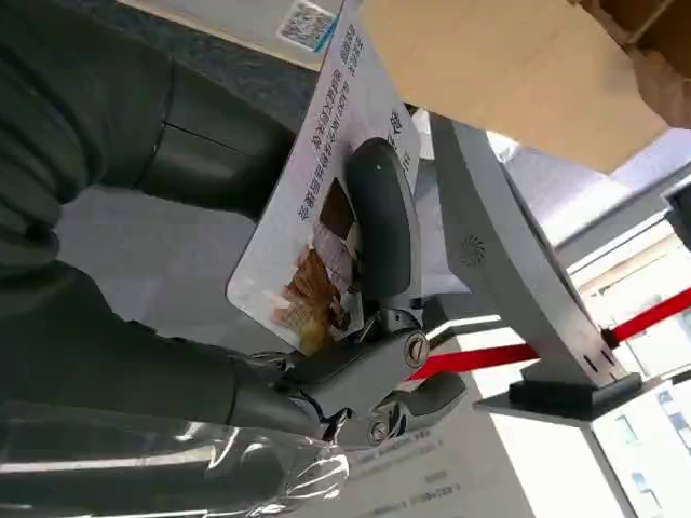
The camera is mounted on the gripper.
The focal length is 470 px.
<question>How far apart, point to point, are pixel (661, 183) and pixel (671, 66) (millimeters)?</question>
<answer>2918 mm</answer>
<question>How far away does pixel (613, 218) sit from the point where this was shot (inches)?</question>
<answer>107.8 in</answer>
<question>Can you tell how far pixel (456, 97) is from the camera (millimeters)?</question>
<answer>337 mm</answer>
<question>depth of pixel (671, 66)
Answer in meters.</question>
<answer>0.172 m</answer>
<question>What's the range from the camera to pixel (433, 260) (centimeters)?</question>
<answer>241.7 cm</answer>
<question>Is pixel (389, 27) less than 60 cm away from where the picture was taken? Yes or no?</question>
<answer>yes</answer>
